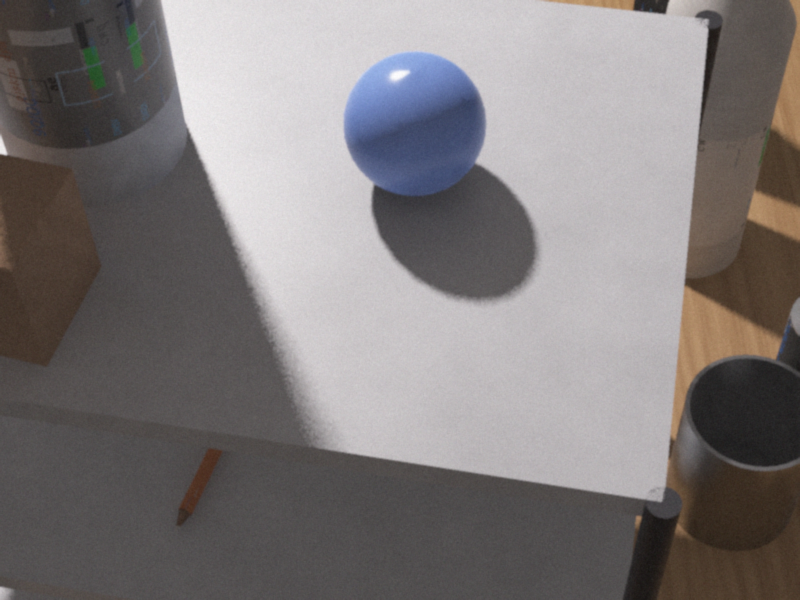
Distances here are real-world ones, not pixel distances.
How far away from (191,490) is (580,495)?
0.278 metres

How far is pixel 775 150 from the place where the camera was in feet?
3.977

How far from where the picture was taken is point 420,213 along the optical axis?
2.198ft

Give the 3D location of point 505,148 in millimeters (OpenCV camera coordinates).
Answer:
(52, -74, 695)

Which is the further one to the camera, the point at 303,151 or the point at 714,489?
the point at 714,489

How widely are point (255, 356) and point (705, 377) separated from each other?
0.426 metres

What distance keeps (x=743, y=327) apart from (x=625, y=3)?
385 millimetres

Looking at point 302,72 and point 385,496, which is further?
point 385,496

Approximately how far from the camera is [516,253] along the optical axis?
65.3 cm

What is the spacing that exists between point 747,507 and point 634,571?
1.135 feet

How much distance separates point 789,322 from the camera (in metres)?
0.946

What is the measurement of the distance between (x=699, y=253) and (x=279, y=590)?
0.498 meters

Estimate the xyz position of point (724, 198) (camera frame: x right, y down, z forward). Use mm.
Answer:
(242, -76, 1056)

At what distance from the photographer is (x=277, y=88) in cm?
72.4

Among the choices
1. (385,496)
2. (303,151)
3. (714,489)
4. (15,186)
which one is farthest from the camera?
(714,489)

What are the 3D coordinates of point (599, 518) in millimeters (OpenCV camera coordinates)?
(109, 120, 776)

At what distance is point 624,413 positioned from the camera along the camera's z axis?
59.9 centimetres

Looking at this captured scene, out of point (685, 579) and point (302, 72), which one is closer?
point (302, 72)

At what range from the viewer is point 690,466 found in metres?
0.938

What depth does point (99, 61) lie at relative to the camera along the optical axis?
0.611 meters

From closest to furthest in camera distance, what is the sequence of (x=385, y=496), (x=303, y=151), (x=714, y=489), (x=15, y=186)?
1. (x=15, y=186)
2. (x=303, y=151)
3. (x=385, y=496)
4. (x=714, y=489)

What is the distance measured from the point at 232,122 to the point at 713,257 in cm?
52.3

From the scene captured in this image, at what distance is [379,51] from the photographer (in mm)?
739
